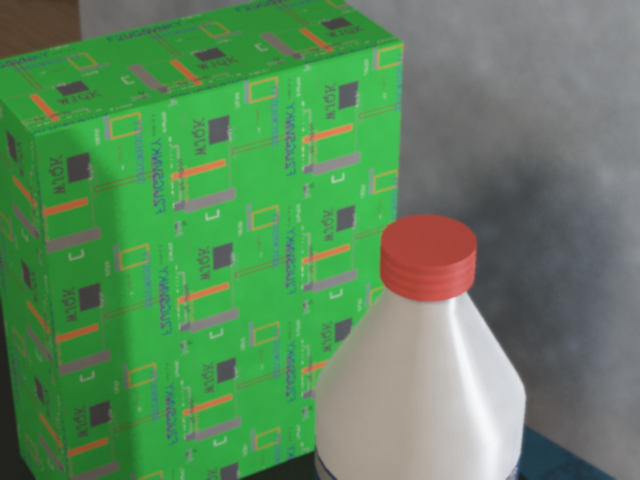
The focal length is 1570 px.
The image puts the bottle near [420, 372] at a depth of 49.2 centimeters.
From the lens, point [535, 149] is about 127.1 centimeters away.
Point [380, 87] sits 62.4 centimeters from the camera.
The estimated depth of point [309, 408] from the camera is 69.2 centimeters.
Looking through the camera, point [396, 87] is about 62.8 centimeters away.
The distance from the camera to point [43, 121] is 56.0 centimeters.
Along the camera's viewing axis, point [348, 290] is 66.9 centimeters out.
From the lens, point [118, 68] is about 59.6 centimeters away.
